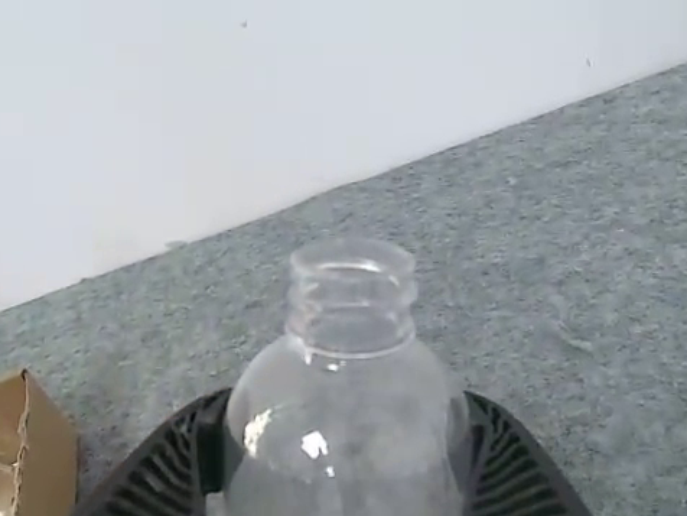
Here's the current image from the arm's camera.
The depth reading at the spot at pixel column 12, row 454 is 33.6 centimetres.
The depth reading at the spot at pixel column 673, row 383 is 28.0 centimetres.
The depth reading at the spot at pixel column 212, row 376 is 35.8 centimetres.
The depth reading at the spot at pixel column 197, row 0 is 39.2 centimetres.
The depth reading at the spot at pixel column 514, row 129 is 47.9 centimetres.
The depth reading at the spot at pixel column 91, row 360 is 39.6 centimetres.
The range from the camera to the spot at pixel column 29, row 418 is 30.0 centimetres.
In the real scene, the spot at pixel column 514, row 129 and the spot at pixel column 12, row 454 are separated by 38.1 centimetres, point to point.
